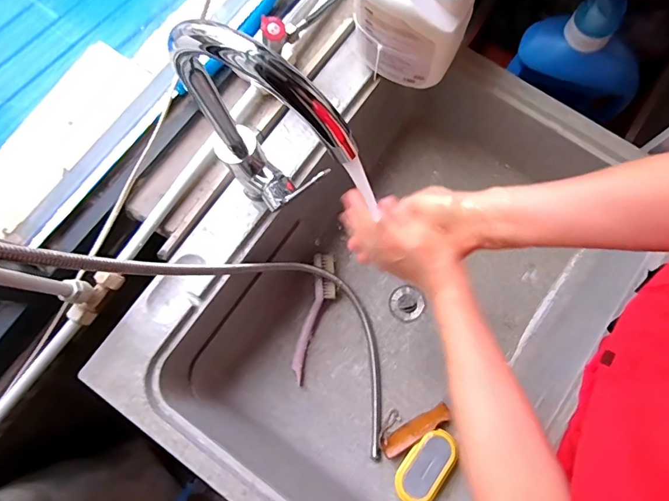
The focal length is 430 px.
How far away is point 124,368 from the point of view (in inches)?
23.01

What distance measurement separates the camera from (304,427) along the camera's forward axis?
0.712 m

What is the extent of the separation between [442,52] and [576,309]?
0.421 metres

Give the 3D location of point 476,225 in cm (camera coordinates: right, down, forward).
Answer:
(14.4, -2.5, 42.0)

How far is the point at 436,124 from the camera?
0.737 m

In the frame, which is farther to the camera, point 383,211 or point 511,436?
point 383,211

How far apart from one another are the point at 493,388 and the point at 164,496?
896mm

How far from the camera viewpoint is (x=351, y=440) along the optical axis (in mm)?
708

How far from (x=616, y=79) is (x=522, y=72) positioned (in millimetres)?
135

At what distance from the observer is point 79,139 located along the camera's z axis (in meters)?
0.673

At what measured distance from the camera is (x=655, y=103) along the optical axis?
32.06 inches

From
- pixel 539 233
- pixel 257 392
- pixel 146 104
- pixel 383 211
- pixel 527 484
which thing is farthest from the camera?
pixel 257 392

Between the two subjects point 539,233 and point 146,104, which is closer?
point 539,233

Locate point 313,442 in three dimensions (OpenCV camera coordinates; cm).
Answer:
(-3.2, 31.2, 70.0)

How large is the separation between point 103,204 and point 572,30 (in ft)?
2.245

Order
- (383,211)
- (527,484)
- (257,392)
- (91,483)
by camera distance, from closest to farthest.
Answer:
(527,484) < (383,211) < (257,392) < (91,483)

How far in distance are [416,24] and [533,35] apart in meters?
0.275

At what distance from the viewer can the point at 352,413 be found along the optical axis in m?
0.729

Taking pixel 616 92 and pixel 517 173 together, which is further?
pixel 517 173

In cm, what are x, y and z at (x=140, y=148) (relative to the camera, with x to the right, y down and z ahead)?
(-26.2, -13.9, 60.7)

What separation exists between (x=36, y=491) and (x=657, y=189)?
0.891 m

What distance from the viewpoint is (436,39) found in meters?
0.499

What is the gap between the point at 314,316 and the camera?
29.44 inches
